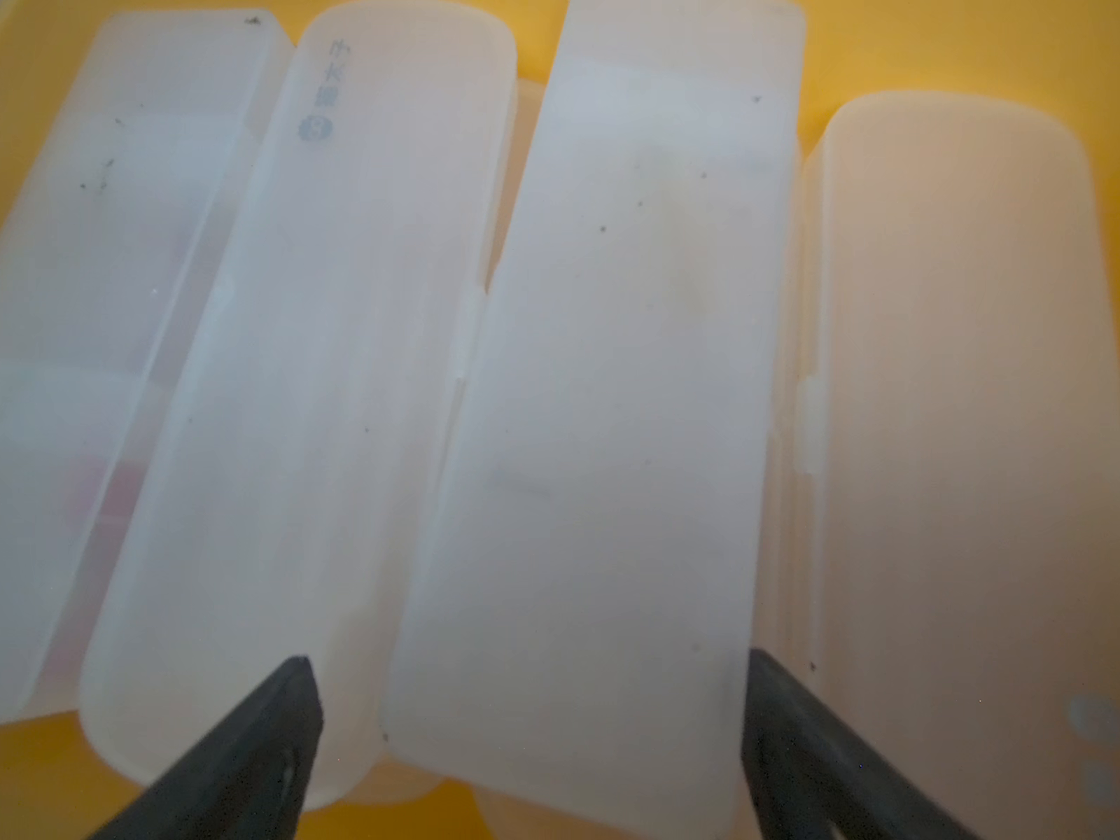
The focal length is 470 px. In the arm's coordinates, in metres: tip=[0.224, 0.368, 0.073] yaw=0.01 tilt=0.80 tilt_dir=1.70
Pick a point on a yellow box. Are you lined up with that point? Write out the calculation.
Yellow box: at (1006, 39)
Where the gripper would land, going straight down: (522, 679)
Offset right in the image ≈ 0.138 m
Offset up in the image ≈ 0.155 m
Image right, in the arm's axes = (cos(yaw), sin(yaw)) = (cos(0.01), sin(0.01)) = (1.000, 0.010)
Image up, in the arm's axes = (-sin(yaw), cos(yaw)) = (-0.010, 1.000)
Move = offset right * image right + offset up * image up = 0.138 * (1.000, 0.010) + 0.155 * (-0.010, 1.000) = (0.136, 0.156) m
Goal = tip + move = (0.224, 0.368) + (0.136, 0.156) = (0.360, 0.524) m
Length of the move = sqrt(0.136^2 + 0.156^2) = 0.207 m
Lined up (within 0.02 m)? 0.207 >= 0.02, so no
